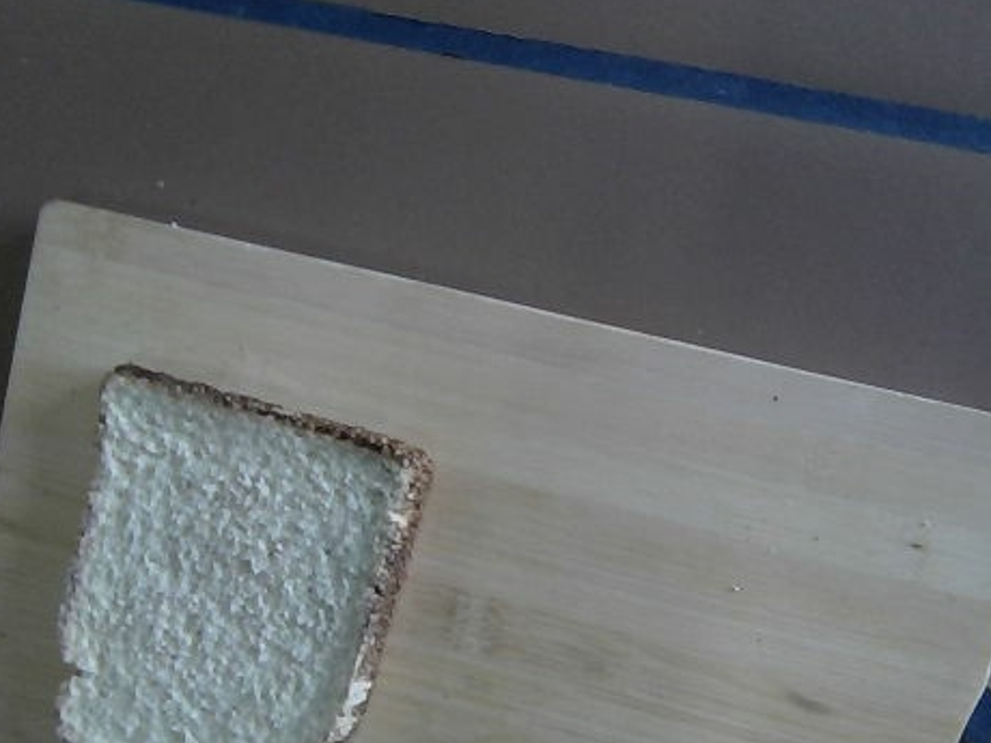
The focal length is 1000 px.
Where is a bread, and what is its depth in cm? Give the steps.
Pixel: (246, 533)
Edges: (74, 569), (379, 654)
Size in the image = √((379 − 74)² + (654 − 569)²) = 317 px
Real size ≈ 10.8 cm
Depth = focal length × real size / size in the image = 1000 × 10.8 / 317 = 34.1 cm
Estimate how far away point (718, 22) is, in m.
0.320
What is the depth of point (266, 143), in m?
0.344
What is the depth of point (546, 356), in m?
0.323
